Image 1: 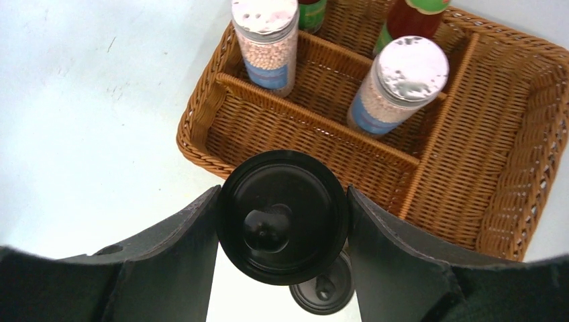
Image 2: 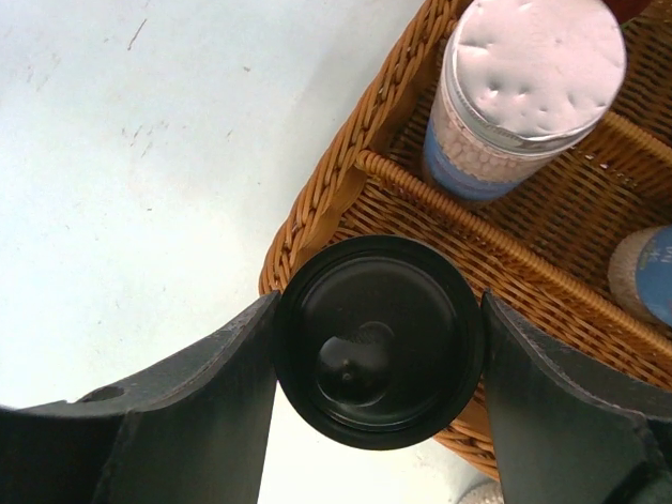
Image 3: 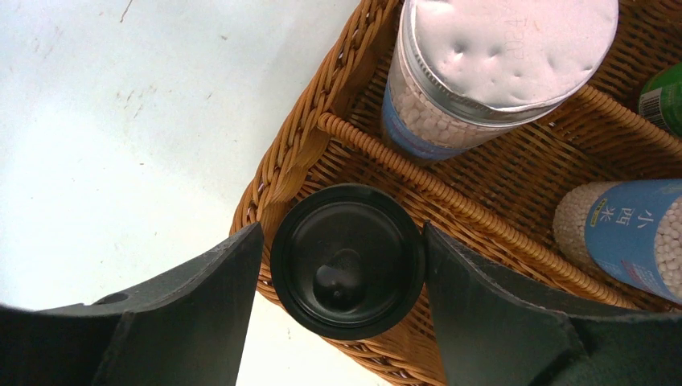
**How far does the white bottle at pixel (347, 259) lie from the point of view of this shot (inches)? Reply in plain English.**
About 5.2 inches.

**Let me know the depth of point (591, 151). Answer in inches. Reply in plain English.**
I'd say 9.1 inches.

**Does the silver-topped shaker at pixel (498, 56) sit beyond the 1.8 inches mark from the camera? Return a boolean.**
True

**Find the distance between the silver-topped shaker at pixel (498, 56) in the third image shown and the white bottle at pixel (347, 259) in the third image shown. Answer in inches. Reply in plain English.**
Around 3.3 inches, point to point.

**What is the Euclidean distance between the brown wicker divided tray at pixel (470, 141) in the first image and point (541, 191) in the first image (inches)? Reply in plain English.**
Just about 3.7 inches.

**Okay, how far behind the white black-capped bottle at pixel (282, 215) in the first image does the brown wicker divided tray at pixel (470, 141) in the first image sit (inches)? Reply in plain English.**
Roughly 9.8 inches farther from the camera.

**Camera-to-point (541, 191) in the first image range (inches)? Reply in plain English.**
Maybe 12.0 inches.

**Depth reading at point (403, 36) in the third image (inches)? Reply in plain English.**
Looks like 4.2 inches.

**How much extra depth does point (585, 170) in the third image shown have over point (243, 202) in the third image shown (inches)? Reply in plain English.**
Roughly 1.4 inches farther from the camera.

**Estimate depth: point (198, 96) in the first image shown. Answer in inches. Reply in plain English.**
About 13.2 inches from the camera.

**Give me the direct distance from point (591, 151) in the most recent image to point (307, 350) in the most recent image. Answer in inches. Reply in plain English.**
Best guess: 9.6 inches.

